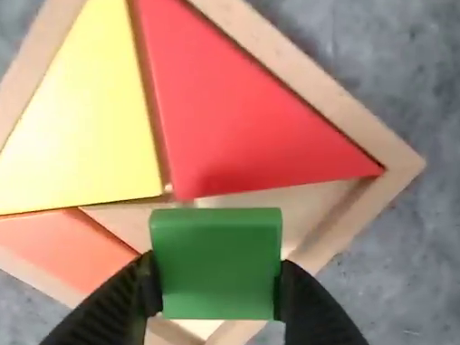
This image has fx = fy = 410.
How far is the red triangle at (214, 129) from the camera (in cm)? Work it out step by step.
Actual size ≈ 4.6 cm
Endpoints: (171, 180), (265, 70)
Size in the image = √((265 − 171)² + (180 − 70)²) = 145 px
Distance = focal length × actual size ÷ size in the image = 410 × 4.6 ÷ 145 = 13.0 cm
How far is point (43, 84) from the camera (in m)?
0.13
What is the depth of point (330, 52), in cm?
13.4
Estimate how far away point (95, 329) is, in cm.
9.5
